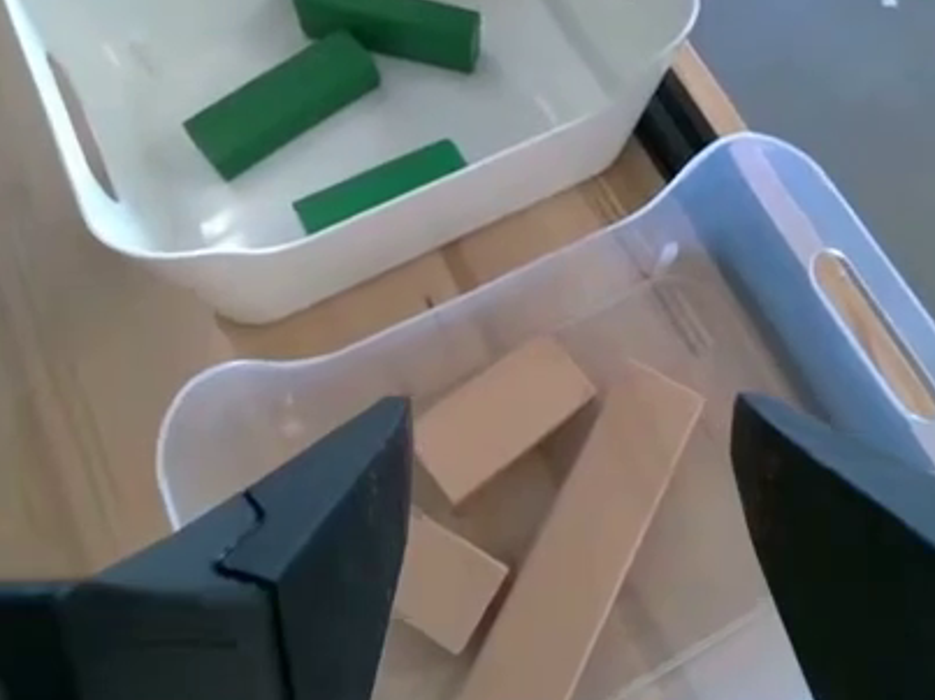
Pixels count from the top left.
Toward the green bar at (314, 205) in the image: is the green block at (323, 77) moved up or down?
Answer: down
To avoid a collision with the green bar at (314, 205), should the gripper sidestep left or right?
Answer: right
moving the green block at (323, 77) right: does that increase its distance from the gripper? Return a boolean.
Answer: false
Would the fingertips stop short of the green block at (323, 77) with the gripper advancing 30 centimeters? Return a boolean.
Answer: false
